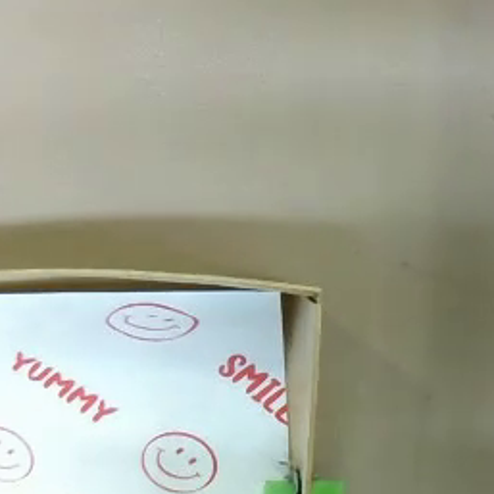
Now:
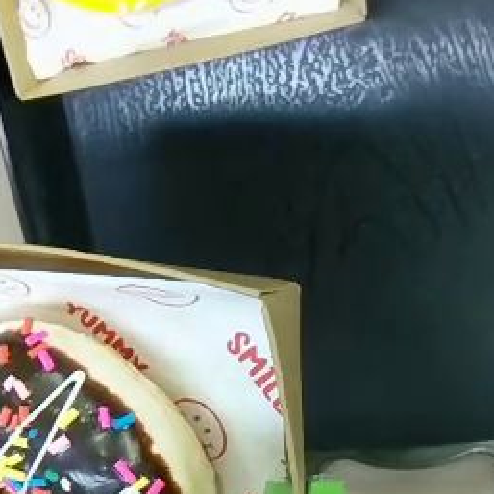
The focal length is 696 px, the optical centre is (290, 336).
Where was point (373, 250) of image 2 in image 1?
out of view
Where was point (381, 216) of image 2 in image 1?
out of view
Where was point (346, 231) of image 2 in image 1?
out of view
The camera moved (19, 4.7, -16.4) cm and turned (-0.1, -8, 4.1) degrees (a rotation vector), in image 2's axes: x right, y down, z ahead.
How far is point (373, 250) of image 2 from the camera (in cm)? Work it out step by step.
Same point in image 1: out of view, so can't triangulate
Depth ~ 27.5 cm
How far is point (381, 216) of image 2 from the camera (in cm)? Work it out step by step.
Same point in image 1: out of view, so can't triangulate
Depth ~ 26.8 cm
